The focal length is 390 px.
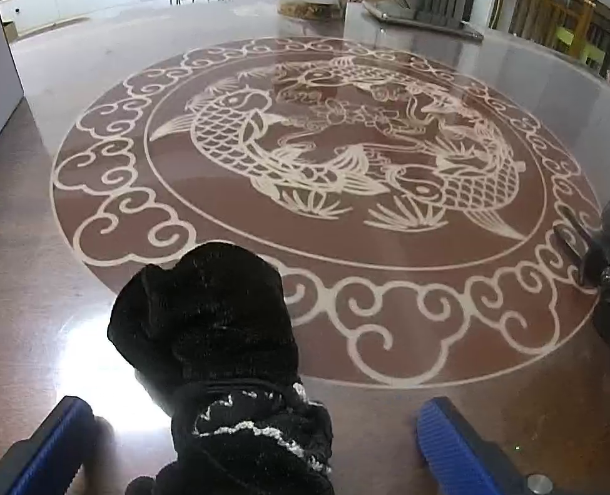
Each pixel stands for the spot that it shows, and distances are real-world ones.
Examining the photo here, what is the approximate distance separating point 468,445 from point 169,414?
8.8 centimetres

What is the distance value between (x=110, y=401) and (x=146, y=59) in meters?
0.297

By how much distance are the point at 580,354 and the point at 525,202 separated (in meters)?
0.098

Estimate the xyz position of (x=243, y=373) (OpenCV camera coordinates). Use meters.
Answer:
(-0.015, 0.030, 0.088)

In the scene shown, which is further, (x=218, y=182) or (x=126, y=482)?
(x=218, y=182)

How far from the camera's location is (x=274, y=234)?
0.162 m

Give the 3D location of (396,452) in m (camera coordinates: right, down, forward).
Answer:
(0.031, 0.063, 0.107)

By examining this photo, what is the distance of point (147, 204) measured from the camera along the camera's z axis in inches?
6.62

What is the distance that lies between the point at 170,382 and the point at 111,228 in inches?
3.50

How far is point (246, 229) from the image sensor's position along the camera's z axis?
16.2 centimetres

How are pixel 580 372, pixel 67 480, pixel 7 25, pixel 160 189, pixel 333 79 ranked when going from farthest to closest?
pixel 7 25 > pixel 333 79 > pixel 160 189 > pixel 580 372 > pixel 67 480

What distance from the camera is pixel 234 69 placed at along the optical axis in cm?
27.6

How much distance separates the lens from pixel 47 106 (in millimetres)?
235

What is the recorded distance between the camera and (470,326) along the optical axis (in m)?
0.142

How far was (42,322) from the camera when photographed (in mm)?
121

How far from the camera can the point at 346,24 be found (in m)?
0.396

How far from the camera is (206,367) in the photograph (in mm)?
88

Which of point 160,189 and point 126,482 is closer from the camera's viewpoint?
point 126,482

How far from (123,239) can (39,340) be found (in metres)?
0.056

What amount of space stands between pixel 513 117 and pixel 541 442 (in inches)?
10.46

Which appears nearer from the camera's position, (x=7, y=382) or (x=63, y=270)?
(x=7, y=382)

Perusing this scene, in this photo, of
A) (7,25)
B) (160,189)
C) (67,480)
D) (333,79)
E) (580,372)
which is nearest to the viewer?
(67,480)

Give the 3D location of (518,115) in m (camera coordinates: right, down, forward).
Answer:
(0.190, -0.119, 0.288)
